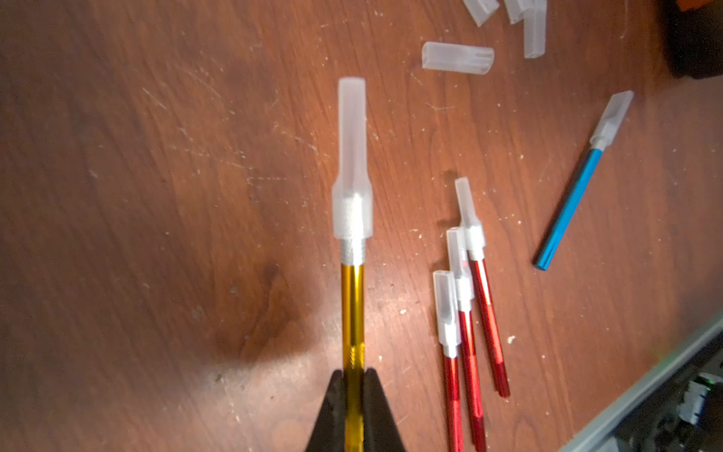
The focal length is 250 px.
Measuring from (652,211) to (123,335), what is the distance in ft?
1.265

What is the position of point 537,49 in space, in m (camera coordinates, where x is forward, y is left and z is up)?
(0.168, -0.121, 0.114)

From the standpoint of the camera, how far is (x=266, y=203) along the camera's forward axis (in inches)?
4.87

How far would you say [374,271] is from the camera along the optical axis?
0.143m

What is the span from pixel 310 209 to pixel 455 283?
9.5 cm

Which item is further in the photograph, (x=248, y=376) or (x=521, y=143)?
(x=521, y=143)

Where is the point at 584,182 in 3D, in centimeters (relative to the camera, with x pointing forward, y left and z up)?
(18.6, -16.8, 3.5)

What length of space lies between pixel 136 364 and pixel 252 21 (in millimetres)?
154

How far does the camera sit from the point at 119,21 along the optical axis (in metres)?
0.104

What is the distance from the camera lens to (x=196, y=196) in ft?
0.375

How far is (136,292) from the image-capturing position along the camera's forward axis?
4.30 inches

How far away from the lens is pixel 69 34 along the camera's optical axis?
9.9 centimetres

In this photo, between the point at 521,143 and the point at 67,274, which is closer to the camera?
the point at 67,274

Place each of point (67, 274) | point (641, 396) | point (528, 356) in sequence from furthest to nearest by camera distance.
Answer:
point (641, 396) → point (528, 356) → point (67, 274)

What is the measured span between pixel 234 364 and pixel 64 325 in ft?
0.220

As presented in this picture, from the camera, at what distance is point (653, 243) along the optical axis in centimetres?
22.8

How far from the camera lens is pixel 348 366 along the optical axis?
8.4cm
